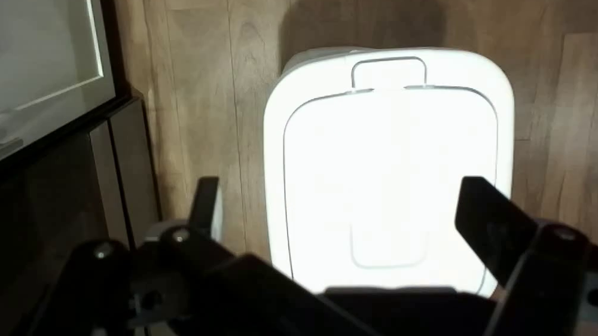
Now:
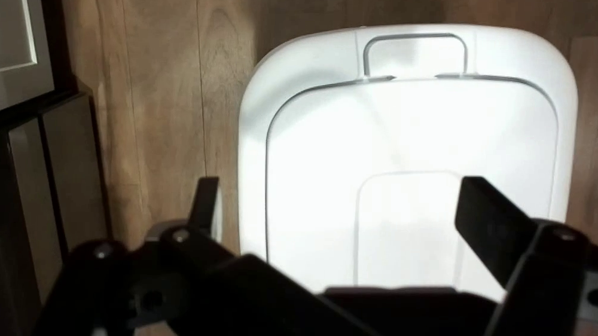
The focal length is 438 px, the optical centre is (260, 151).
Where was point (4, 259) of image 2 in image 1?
[90, 230]
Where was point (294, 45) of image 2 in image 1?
[302, 68]
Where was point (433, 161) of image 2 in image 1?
[405, 148]
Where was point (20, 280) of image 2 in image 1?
hidden
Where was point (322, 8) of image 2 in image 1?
[336, 18]
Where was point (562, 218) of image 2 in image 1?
[507, 189]
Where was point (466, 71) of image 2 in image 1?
[427, 83]
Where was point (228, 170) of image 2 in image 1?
[257, 160]
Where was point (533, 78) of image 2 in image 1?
[477, 86]
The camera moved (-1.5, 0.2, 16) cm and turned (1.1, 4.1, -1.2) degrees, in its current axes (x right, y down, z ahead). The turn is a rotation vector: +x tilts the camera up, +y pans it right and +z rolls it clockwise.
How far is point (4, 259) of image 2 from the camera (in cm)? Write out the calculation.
Same point in image 1: (90, 230)
Lens distortion: small
Corrected for the turn = (90, 230) rotated by (-1.1, -4.1, 1.2) degrees = (50, 237)
Disparity in x = 50 - 4 = 46 px
Pixels from centre = 50 - 260 = -210 px
Depth = (focal length × move right - pixels from centre × move ahead) / disparity = (438 × (-1.5) - (-210) × 16) / 46 = (-657 - (-3360)) / 46 = 2703 / 46 = 58.8 cm
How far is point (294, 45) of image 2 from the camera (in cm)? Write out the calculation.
Same point in image 1: (302, 68)
Lens distortion: small
Corrected for the turn = (302, 68) rotated by (-1.1, -4.1, 1.2) degrees = (272, 78)
Disparity in y = 78 - 45 = 33 px
Pixels from centre = 78 - 151 = -73 px
Depth = (focal length × move down - pixels from centre × move ahead) / disparity = (438 × 0.2 - (-73) × 16) / 33 = (87.6 - (-1168)) / 33 = 1255.6 / 33 = 38.0 cm
